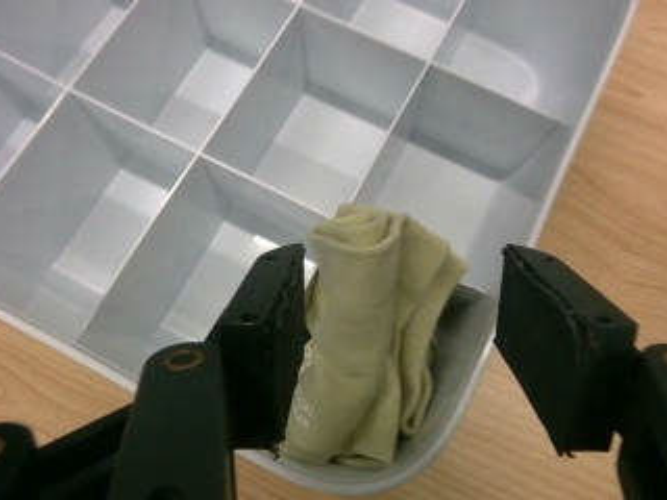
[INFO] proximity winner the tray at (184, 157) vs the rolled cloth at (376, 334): The rolled cloth
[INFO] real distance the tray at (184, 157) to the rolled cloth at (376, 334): 4.5 in
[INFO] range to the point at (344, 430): 5.2 in
